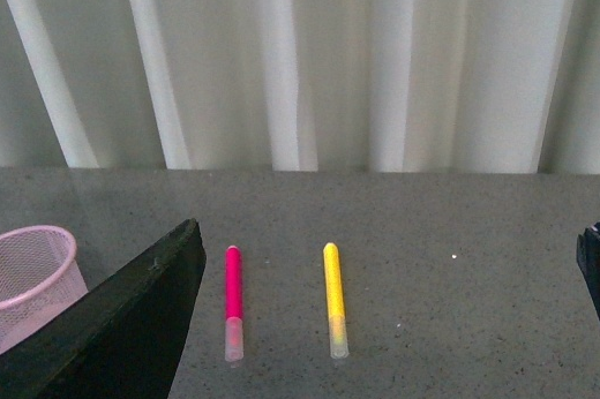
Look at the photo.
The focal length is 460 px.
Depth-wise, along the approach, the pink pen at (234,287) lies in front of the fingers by 24 centimeters.
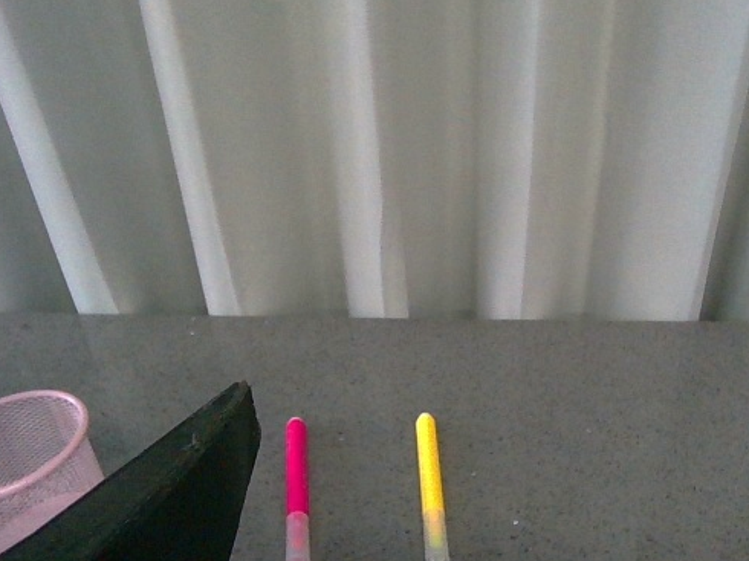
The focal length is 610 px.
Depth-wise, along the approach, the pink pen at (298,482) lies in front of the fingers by 23 centimeters.
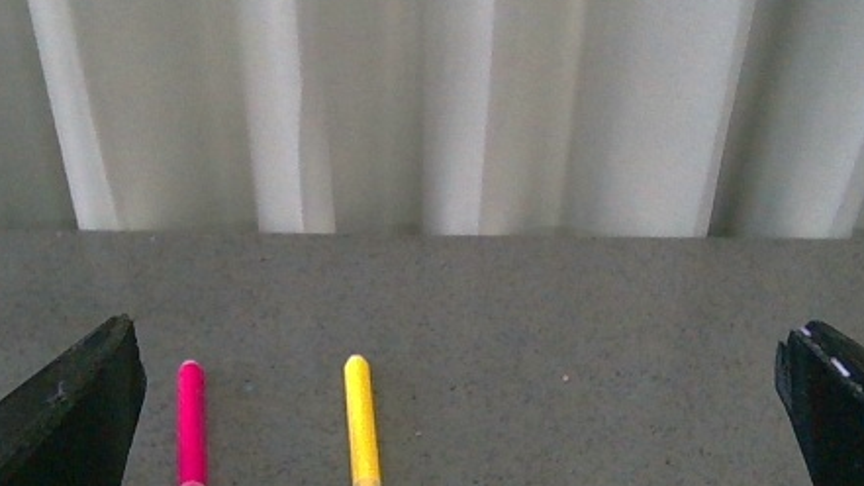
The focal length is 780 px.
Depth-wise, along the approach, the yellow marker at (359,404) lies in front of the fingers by 26 centimeters.
